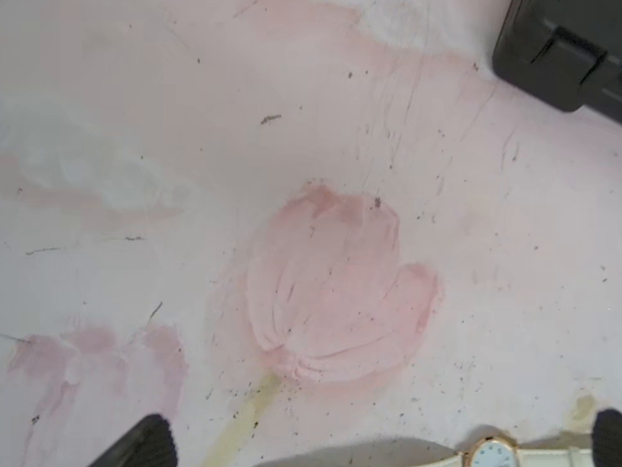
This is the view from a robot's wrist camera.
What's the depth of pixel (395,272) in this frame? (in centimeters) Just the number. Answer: 25.6
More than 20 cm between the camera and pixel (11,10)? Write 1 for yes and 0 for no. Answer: 1
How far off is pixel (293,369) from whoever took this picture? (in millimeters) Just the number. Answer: 241
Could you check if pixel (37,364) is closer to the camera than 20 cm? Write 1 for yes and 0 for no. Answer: 0
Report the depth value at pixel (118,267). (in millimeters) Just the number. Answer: 250
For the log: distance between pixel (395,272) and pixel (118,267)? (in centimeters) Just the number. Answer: 14.9
